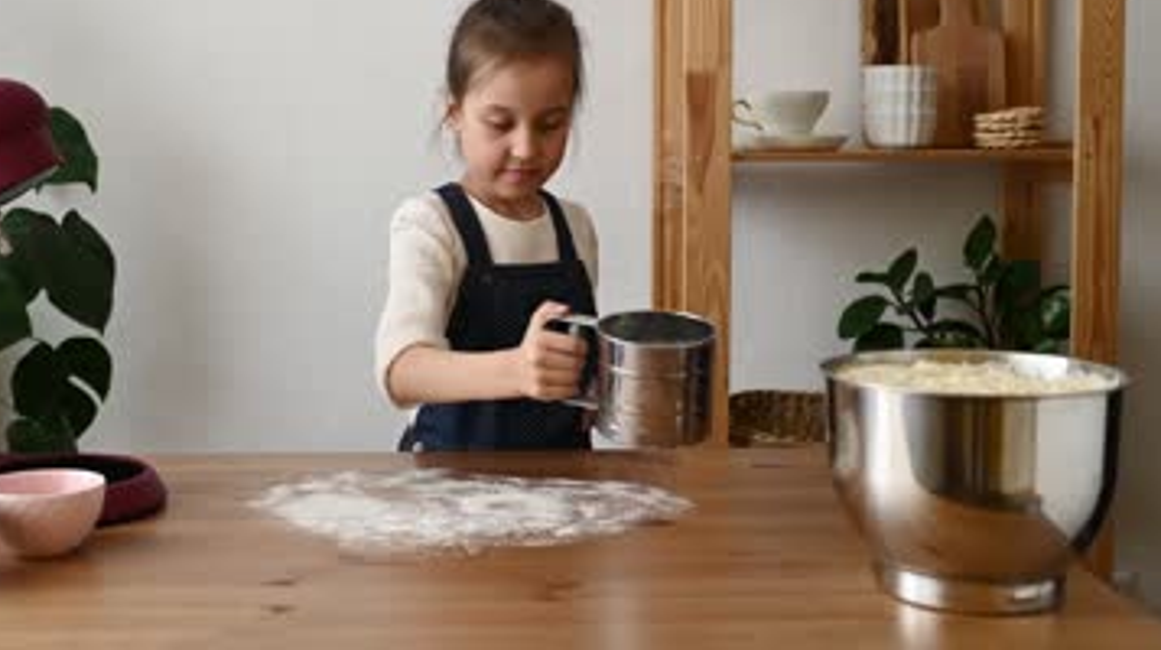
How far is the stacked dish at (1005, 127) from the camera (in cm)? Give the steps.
Edge pixels: (973, 129), (1047, 125)
Physical size ~ 13.1 cm
Size in pixels = sqrt((1047 - 973)**2 + (129 - 125)**2) = 74 px
Focal length ~ 1570 px
Depth = focal length * physical size / size in pixels = 1570 * 13.1 / 74 = 277.9 cm
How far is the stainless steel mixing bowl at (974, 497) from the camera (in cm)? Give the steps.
Edge pixels: (827, 460), (1118, 460)
Physical size ~ 20.9 cm
Size in pixels = 1118 - 827 = 291 px
Depth = focal length * physical size / size in pixels = 1570 * 20.9 / 291 = 112.8 cm
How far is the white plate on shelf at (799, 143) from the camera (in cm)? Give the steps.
Edge pixels: (738, 142), (846, 142)
Physical size ~ 19.1 cm
Size in pixels = 846 - 738 = 108 px
Depth = focal length * physical size / size in pixels = 1570 * 19.1 / 108 = 277.7 cm
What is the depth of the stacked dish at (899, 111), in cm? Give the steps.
Edge pixels: (899, 64), (899, 148)
Physical size ~ 15.0 cm
Size in pixels = 148 - 64 = 84 px
Depth = focal length * physical size / size in pixels = 1570 * 15.0 / 84 = 280.4 cm
